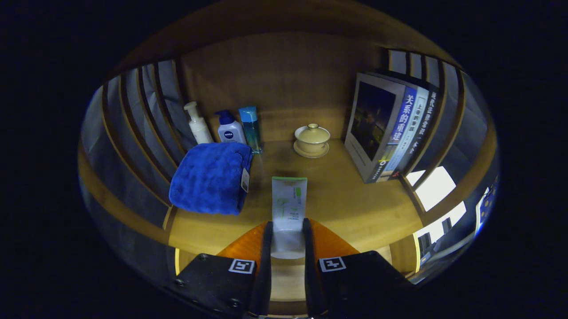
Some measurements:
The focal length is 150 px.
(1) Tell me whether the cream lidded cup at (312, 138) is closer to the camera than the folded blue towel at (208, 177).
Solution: No
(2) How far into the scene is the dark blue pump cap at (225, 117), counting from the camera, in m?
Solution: 0.32
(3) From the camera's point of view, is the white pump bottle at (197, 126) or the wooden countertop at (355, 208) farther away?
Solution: white pump bottle
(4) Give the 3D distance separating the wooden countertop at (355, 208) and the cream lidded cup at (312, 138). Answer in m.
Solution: 0.21
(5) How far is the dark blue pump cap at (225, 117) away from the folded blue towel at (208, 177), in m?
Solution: 0.18
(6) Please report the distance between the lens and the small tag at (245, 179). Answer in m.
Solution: 0.30
